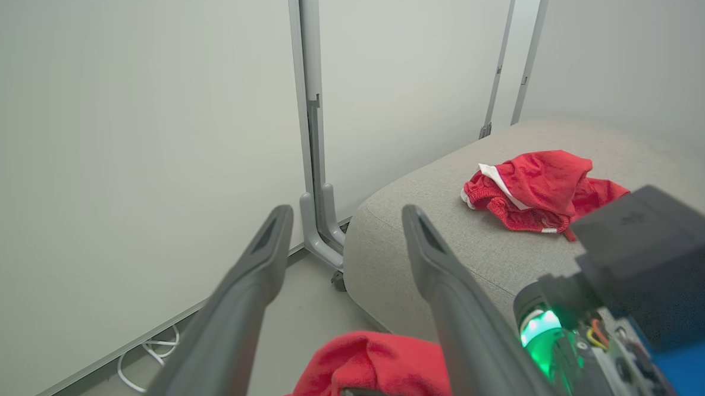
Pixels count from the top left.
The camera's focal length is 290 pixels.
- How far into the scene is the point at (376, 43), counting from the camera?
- 79.6cm
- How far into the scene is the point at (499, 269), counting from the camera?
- 40.9cm
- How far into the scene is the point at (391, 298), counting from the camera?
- 53.9cm
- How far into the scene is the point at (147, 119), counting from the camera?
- 50.2cm
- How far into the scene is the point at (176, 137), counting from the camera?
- 54.6cm
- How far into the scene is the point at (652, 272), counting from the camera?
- 6.3cm
